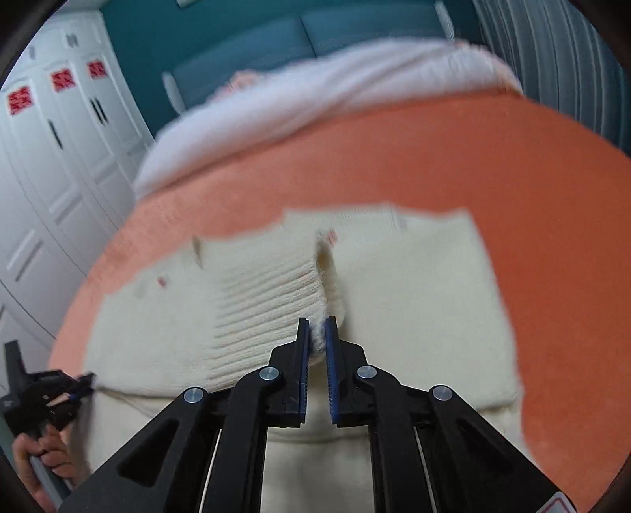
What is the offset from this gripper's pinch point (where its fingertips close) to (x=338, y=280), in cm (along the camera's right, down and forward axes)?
(1.7, -2.2, 7.1)

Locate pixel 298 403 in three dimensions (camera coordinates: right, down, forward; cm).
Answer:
(-0.6, 4.5, 6.9)

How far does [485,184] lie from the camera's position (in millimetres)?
251

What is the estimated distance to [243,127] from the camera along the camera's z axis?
0.634 m

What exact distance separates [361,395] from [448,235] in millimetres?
173

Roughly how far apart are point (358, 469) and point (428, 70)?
1039 millimetres

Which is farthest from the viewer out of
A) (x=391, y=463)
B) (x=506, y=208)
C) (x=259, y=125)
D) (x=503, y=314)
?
(x=259, y=125)

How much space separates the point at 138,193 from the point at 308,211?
0.857 m

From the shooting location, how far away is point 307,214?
0.296m

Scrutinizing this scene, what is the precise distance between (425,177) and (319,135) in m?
0.354

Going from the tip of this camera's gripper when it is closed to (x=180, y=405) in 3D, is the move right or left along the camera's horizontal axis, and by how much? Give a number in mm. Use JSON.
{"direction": "left", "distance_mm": 43}

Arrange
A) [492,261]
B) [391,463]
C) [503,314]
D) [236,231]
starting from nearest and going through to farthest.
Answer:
[391,463] < [503,314] < [492,261] < [236,231]

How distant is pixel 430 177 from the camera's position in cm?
29.4

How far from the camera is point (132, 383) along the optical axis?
175 millimetres

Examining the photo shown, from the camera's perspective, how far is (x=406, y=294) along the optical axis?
173mm

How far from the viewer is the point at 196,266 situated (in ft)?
0.956

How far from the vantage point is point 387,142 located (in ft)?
1.346

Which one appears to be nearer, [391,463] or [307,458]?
[391,463]

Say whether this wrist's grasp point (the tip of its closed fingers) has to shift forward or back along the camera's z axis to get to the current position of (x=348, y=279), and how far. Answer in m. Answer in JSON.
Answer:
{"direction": "forward", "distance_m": 0.069}

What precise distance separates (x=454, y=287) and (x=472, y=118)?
0.540 meters

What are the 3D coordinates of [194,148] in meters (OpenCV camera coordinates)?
(-0.400, -0.375, 0.662)

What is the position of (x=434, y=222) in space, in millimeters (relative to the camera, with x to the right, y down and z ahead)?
(111, -38, 208)

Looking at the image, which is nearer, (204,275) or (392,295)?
(392,295)

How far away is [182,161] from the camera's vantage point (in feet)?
2.221

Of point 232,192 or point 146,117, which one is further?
point 146,117

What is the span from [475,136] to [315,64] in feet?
2.157

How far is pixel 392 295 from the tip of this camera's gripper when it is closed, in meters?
0.074
